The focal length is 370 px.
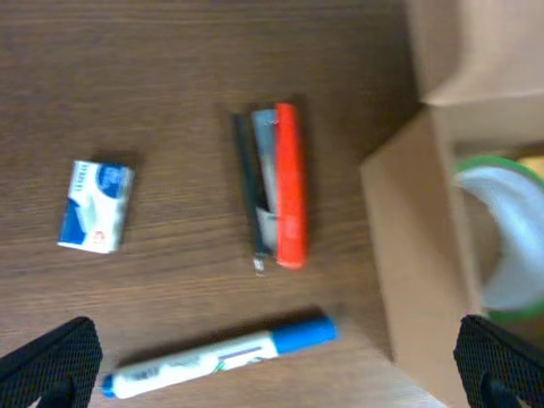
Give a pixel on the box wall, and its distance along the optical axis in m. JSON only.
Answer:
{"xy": [419, 249], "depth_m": 0.178}

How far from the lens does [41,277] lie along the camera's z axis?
0.23 m

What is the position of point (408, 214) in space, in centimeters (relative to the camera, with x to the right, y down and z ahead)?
(7.0, 0.6, 18.6)

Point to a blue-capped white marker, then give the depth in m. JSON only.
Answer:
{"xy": [220, 355], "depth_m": 0.215}

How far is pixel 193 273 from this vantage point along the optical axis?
23.6 centimetres

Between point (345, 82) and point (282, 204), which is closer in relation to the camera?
point (282, 204)

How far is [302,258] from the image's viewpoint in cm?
22.0

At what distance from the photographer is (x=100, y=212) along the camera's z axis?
0.22 meters

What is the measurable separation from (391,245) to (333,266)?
0.04 metres

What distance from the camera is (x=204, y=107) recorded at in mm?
252

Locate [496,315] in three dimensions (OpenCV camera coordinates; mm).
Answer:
(120, 59, 190)

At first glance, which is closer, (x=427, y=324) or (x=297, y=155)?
(x=427, y=324)

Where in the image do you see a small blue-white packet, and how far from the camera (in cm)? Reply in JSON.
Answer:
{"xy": [98, 205], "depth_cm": 22.4}

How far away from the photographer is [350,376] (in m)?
0.23

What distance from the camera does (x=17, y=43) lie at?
25.4 cm

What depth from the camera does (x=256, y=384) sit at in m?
0.23

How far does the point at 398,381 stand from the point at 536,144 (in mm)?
187

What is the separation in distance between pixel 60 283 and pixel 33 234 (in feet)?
0.12

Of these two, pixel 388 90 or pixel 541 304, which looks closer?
pixel 541 304

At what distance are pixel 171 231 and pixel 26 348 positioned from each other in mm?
164
